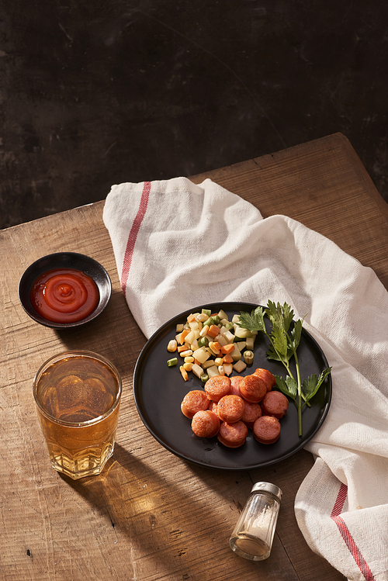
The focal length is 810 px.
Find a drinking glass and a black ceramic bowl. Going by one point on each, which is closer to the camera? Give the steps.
Drinking glass: pixel (78, 411), depth ≈ 78.4 cm
Black ceramic bowl: pixel (64, 264), depth ≈ 95.3 cm
Comparison: 78.4 < 95.3
Closer to the camera: drinking glass
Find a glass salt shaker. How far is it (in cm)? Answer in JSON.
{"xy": [257, 523], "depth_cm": 77.1}
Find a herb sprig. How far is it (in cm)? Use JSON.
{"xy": [285, 351], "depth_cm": 87.8}
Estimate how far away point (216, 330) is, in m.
0.898
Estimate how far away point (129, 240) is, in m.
1.007
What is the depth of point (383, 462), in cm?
83.4
